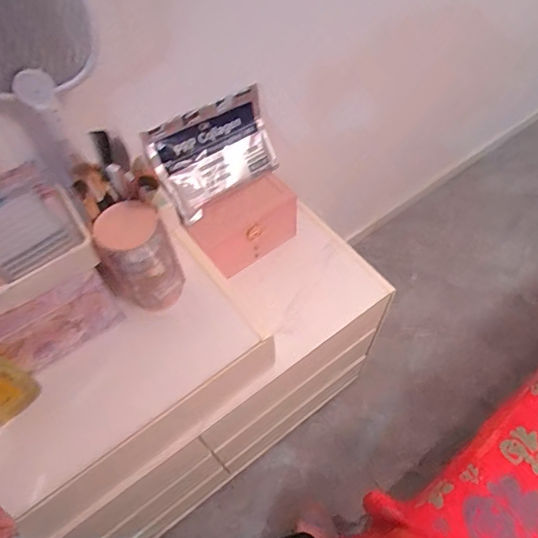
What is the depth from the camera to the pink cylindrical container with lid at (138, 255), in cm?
67.2
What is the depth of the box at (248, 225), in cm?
90.0
